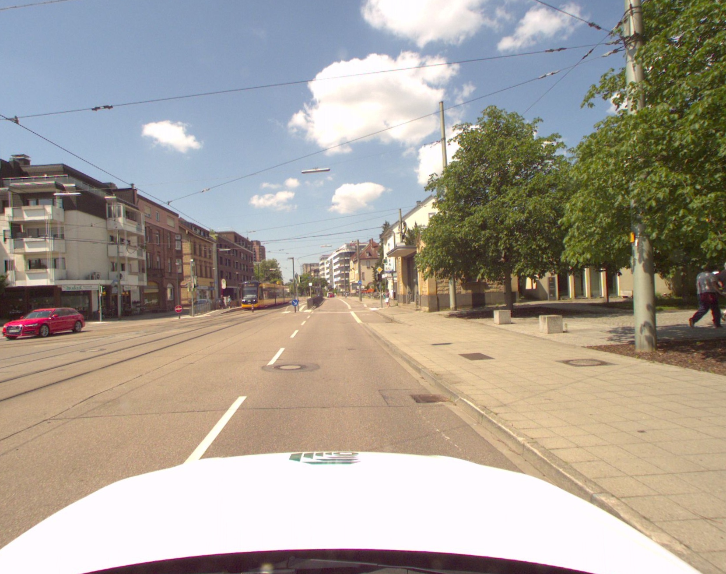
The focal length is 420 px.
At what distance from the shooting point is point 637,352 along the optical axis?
9.38 meters

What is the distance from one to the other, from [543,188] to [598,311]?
6.13 m

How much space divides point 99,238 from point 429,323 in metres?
36.9

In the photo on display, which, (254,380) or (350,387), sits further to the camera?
(254,380)

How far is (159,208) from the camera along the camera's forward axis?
5559 centimetres

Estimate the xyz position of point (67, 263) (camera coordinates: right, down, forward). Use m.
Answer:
(-26.95, -2.10, 35.99)

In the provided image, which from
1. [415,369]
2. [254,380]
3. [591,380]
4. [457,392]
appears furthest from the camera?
[415,369]

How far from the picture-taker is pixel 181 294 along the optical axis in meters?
67.8

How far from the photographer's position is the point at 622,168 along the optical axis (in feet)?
28.1

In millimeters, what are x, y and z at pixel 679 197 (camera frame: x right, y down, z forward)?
(5049, -1411, 7459)

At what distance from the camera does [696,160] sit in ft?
27.9

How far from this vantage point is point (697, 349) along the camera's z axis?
29.6 feet

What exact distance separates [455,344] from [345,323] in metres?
10.9

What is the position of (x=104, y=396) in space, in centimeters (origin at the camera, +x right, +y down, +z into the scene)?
(-428, 178, 658)

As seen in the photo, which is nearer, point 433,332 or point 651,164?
point 651,164

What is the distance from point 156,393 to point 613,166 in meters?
8.80

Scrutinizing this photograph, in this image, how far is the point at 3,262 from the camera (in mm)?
35632

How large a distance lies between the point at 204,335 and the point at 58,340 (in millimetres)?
7050

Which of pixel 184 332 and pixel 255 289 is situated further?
pixel 255 289

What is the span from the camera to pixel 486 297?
88.0 ft

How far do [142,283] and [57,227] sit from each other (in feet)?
37.2

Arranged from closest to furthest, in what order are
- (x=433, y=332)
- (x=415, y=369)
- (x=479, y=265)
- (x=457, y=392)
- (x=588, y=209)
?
(x=457, y=392), (x=415, y=369), (x=588, y=209), (x=433, y=332), (x=479, y=265)

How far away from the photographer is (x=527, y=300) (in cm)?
2813
